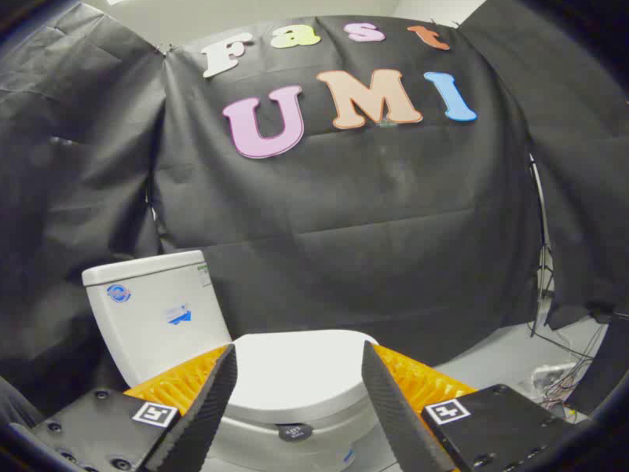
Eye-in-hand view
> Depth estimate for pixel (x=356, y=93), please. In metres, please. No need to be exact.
0.78
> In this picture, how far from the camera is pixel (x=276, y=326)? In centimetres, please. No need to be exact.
85
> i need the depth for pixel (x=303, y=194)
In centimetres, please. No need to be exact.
83
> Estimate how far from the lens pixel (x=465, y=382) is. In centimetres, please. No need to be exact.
64
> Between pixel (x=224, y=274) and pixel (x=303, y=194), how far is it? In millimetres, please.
422
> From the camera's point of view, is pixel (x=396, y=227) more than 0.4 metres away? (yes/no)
yes
